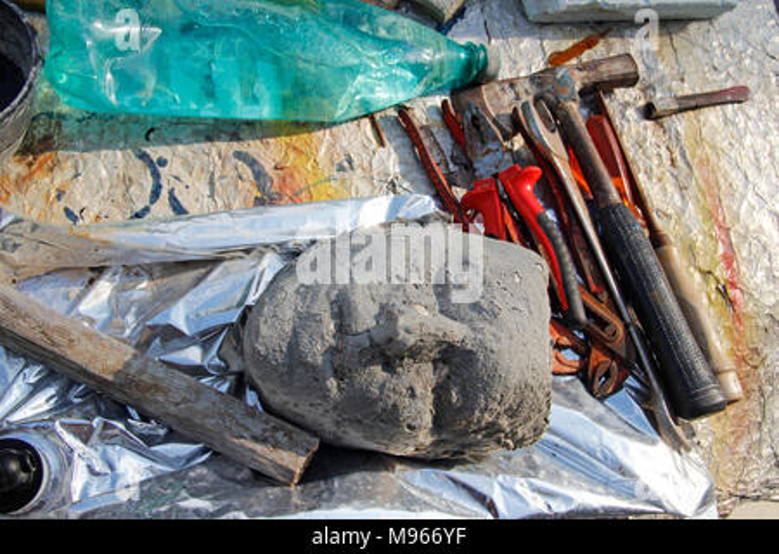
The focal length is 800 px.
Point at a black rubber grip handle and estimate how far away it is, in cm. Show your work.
Location: (660, 315)
Endpoints: (610, 205), (705, 414)
Size in the image = sqrt((705 - 610)**2 + (414 - 205)**2) = 230 px
Physical size ~ 17.3 cm
Depth = focal length * physical size / size in the image = 800 * 17.3 / 230 = 60.2 cm
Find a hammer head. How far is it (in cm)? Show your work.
Location: (544, 87)
Endpoints: (457, 111), (637, 66)
Size in the image = sqrt((637 - 457)**2 + (111 - 66)**2) = 186 px
Physical size ~ 15.6 cm
Depth = focal length * physical size / size in the image = 800 * 15.6 / 186 = 67.1 cm
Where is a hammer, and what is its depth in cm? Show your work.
Location: (611, 224)
Endpoints: (539, 71), (705, 414)
Size in the image = sqrt((705 - 539)**2 + (414 - 71)**2) = 381 px
Physical size ~ 29.5 cm
Depth = focal length * physical size / size in the image = 800 * 29.5 / 381 = 61.9 cm
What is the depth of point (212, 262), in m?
0.583
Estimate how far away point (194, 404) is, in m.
0.506
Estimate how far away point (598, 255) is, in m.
0.621
